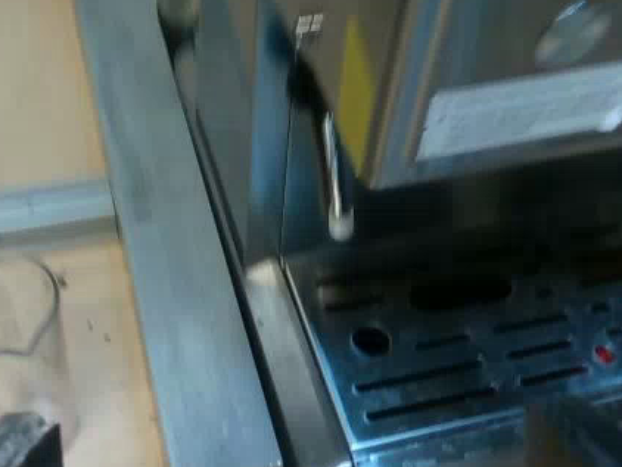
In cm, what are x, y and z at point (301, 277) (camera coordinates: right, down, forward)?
(-0.5, 2.3, 46.6)

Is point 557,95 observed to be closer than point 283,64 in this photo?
Yes

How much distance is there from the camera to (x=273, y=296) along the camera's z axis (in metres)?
0.461

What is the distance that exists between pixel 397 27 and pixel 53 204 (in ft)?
1.118

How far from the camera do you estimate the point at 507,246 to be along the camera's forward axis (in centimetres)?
49.2

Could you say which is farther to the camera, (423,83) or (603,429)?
(423,83)

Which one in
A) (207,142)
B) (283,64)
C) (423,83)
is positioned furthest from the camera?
(207,142)

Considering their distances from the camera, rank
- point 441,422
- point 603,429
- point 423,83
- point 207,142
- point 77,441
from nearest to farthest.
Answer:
1. point 603,429
2. point 423,83
3. point 441,422
4. point 77,441
5. point 207,142

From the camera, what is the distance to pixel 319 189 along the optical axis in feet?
1.459

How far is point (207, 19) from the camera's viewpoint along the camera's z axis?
0.478 m

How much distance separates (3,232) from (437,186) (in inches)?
9.86

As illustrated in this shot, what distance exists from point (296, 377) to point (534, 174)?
17.3 cm

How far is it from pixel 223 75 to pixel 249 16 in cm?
7.3

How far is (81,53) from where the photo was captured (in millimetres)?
651

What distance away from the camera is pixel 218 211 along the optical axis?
0.500 m

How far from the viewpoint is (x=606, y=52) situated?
0.259m

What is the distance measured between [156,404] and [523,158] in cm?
22.1

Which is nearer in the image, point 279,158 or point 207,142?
point 279,158

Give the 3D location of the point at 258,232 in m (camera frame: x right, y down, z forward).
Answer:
(-0.027, -0.001, 0.457)

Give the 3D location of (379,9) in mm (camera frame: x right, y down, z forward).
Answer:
(18, -61, 247)

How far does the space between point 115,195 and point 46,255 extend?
0.222 feet

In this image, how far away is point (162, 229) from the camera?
48.7 cm

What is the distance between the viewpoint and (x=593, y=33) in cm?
25.1
